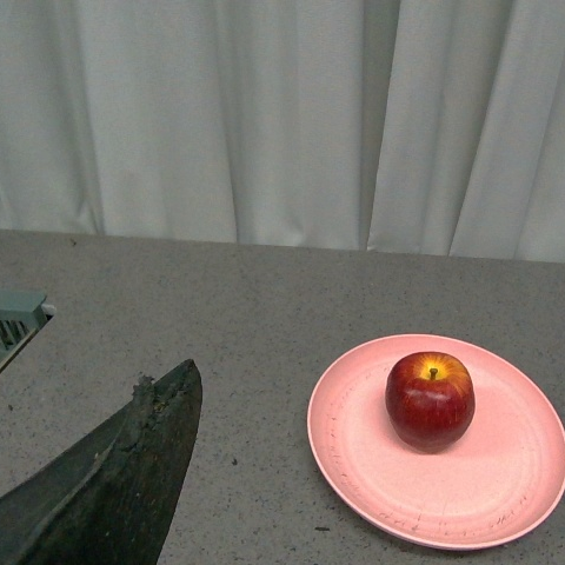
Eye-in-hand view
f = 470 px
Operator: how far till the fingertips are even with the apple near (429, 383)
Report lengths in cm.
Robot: 21.7 cm
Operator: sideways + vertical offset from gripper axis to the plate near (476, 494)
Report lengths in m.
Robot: right: 0.094 m, then down: 0.270 m
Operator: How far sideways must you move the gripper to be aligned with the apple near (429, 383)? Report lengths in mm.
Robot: right: 56 mm
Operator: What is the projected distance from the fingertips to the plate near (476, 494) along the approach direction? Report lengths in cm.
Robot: 16.9 cm
